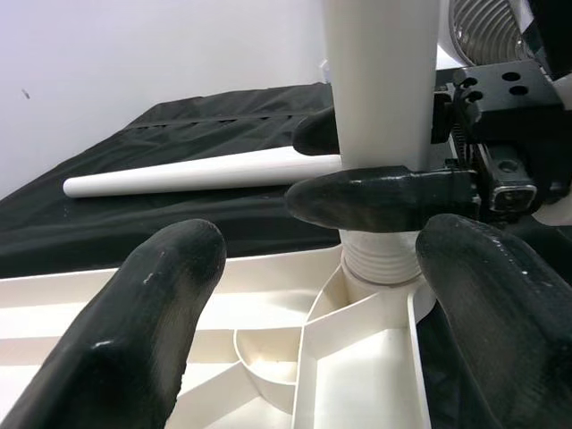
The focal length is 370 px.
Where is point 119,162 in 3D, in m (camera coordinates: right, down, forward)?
(-0.242, -0.071, 0.512)

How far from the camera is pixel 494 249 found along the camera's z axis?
0.071 m

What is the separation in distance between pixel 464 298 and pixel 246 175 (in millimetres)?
277

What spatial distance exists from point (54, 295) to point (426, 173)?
0.260 meters

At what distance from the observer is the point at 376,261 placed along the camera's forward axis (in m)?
0.187

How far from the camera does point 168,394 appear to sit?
0.222ft

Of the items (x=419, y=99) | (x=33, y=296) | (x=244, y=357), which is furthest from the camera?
(x=33, y=296)

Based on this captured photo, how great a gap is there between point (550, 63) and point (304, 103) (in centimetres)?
43.0

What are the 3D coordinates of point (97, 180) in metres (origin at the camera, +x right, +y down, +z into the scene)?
(-0.197, -0.033, 0.369)

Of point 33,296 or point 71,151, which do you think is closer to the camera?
point 33,296

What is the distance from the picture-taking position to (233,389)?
0.180m

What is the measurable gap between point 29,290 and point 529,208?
308 mm

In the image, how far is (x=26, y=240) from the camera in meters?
0.319

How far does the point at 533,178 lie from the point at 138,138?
0.587 m

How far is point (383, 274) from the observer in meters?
0.188

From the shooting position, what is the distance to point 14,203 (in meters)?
0.399

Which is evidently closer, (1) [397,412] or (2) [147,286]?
(2) [147,286]

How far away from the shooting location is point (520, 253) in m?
0.068

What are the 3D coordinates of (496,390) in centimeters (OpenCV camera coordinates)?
(3.9, 3.4, 6.8)

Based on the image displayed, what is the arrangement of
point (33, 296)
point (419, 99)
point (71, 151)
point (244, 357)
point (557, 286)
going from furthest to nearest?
1. point (71, 151)
2. point (33, 296)
3. point (244, 357)
4. point (419, 99)
5. point (557, 286)

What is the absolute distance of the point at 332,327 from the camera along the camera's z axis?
183mm

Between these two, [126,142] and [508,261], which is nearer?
[508,261]

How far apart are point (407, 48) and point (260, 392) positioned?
0.169 meters
